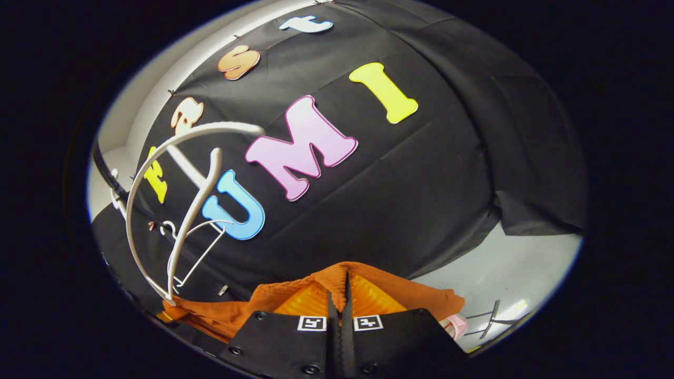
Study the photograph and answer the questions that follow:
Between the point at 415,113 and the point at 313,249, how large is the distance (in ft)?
2.456

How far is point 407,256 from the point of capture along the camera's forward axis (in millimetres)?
751

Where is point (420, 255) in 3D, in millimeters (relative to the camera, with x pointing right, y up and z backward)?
(435, -370, -764)

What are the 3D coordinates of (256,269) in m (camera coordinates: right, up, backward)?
(-0.422, -0.439, -0.707)

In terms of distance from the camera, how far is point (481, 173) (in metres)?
0.634

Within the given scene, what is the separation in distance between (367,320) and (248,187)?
627 mm

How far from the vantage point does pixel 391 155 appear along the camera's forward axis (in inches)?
22.19

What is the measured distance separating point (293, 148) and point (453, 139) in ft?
2.121

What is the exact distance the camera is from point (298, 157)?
545 mm

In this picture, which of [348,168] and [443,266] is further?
[443,266]

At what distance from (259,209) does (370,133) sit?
0.521 meters

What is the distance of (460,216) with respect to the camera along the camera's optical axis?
0.705 metres

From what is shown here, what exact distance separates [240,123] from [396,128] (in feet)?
1.890

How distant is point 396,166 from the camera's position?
0.578m

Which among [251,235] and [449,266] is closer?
[251,235]

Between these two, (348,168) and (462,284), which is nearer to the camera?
(348,168)

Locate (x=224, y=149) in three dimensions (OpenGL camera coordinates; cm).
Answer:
(-44.7, 19.7, -52.4)

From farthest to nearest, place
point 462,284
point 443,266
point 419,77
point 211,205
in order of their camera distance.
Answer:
point 443,266 → point 462,284 → point 211,205 → point 419,77

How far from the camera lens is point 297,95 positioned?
49.1 centimetres

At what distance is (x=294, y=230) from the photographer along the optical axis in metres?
0.633

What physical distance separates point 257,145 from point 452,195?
84.2 centimetres

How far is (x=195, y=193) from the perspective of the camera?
56.0 centimetres

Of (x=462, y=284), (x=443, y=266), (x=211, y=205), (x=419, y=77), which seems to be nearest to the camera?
(x=419, y=77)
